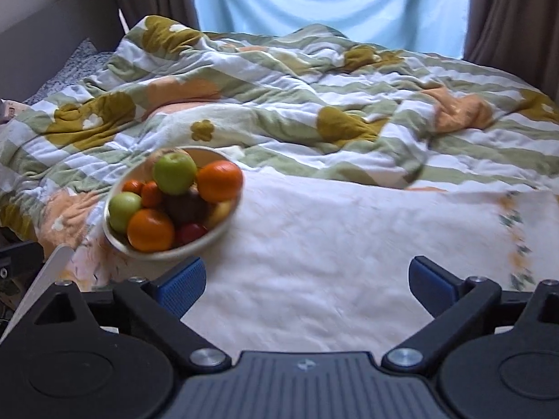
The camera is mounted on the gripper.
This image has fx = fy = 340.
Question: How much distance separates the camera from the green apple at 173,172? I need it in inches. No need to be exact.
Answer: 14

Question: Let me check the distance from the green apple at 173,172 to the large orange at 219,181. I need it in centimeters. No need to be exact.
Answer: 5

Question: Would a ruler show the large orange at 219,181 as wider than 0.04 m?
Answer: Yes.

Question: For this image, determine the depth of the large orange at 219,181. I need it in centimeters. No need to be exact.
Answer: 37

